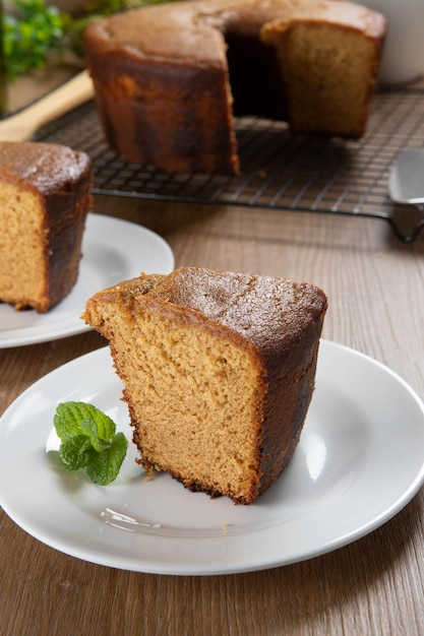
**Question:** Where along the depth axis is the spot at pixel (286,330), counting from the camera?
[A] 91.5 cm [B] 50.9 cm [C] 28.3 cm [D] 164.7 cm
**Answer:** B

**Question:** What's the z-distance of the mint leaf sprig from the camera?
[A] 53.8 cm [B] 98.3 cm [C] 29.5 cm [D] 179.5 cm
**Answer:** A

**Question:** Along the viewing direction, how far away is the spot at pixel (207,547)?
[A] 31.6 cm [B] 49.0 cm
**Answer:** B

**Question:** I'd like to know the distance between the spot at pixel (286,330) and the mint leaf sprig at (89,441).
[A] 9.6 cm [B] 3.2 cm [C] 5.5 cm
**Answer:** A

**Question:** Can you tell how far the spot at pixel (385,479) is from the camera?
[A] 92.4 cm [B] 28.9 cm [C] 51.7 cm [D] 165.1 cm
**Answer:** C

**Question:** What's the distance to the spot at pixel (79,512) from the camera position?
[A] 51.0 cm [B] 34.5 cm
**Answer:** A

